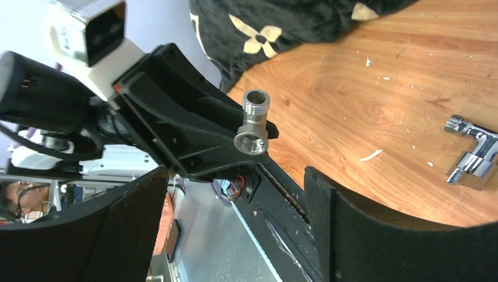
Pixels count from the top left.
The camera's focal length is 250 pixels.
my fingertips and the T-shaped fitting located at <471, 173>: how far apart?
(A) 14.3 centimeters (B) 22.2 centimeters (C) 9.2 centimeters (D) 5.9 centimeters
(B) 22.2 centimeters
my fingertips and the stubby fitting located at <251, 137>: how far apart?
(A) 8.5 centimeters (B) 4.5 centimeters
(B) 4.5 centimeters
